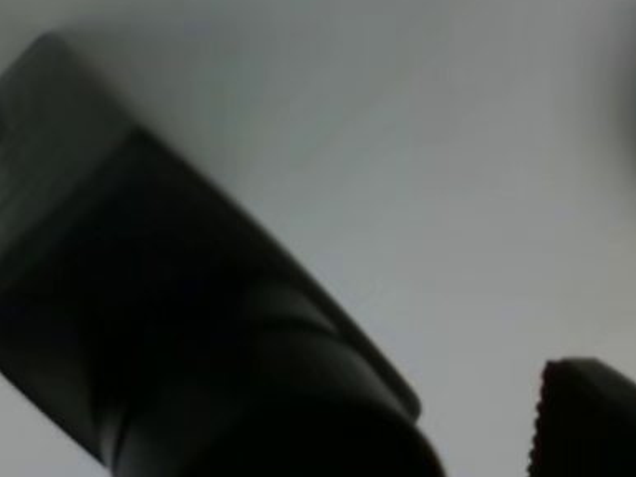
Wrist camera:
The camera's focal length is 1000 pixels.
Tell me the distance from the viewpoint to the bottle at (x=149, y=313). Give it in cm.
Approx. 12.6 cm
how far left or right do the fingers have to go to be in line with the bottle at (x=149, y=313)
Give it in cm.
0.9 cm left
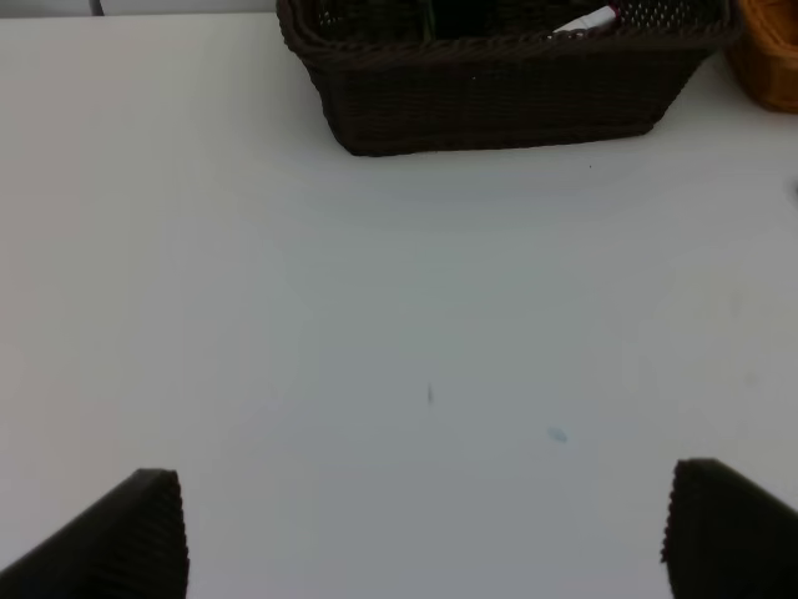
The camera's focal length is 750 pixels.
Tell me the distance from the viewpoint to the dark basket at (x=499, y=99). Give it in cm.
Approx. 49.7 cm
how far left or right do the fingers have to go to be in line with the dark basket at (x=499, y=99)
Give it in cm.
6.0 cm right
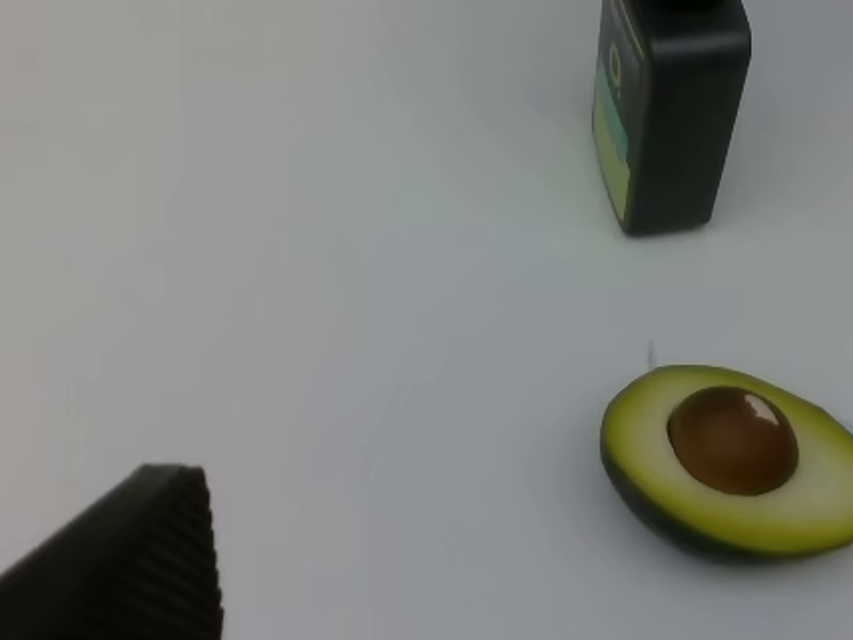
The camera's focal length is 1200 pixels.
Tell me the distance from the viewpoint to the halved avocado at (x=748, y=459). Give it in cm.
Approx. 35.7 cm
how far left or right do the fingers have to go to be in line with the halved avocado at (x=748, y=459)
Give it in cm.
5.3 cm right
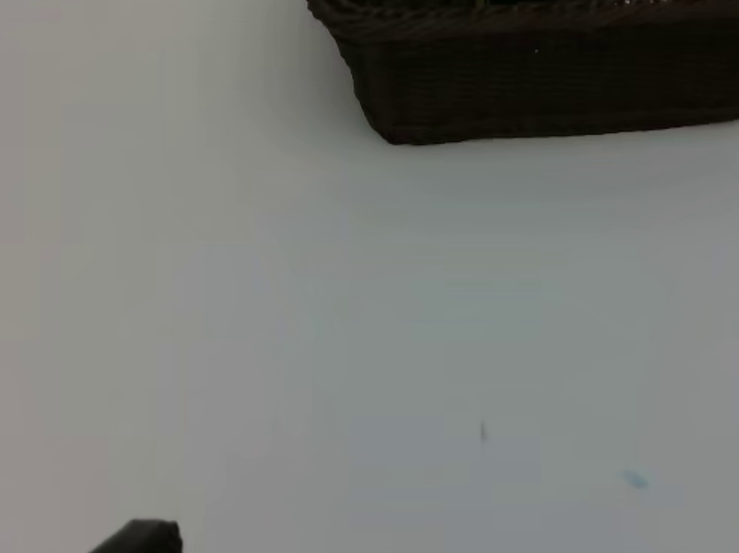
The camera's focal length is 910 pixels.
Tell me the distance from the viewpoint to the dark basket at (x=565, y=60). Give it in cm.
Approx. 48.4 cm
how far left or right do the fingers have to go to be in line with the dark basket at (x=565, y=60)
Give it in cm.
5.8 cm right
